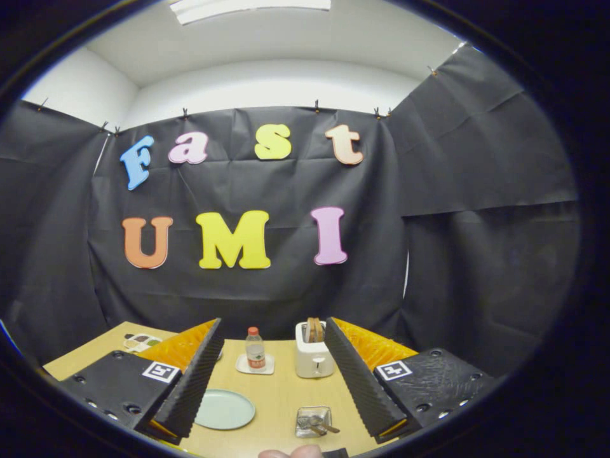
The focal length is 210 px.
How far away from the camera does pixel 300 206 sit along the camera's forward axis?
1.005 m

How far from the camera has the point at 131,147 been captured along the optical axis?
0.804 meters

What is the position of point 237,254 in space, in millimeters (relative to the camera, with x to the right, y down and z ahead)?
(-312, 139, 917)

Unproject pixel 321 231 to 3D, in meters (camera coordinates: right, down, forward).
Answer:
(0.078, 0.015, 0.982)

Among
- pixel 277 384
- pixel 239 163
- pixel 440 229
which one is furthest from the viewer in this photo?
pixel 239 163

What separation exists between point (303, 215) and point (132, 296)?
1.055 meters

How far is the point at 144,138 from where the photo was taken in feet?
2.711

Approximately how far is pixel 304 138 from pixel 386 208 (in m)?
0.630

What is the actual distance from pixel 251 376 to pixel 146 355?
0.655 meters

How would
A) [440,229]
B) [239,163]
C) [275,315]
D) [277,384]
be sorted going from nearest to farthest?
[277,384] < [440,229] < [275,315] < [239,163]

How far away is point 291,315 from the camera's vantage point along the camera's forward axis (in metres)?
0.906

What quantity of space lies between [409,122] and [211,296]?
1482mm

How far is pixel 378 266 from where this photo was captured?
0.985 m

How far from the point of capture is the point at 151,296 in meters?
0.772

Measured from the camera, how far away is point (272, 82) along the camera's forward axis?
1069 millimetres

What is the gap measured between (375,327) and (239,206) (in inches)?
40.29

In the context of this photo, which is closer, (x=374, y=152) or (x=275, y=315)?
(x=275, y=315)

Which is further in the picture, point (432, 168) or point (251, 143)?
point (251, 143)

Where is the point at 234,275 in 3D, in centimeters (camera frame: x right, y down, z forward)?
(-32.4, 25.2, 89.5)

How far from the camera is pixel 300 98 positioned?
42.64 inches

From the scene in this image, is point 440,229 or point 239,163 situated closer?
point 440,229

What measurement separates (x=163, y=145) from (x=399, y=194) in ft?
4.503

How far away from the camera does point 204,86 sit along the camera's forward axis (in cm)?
97.1
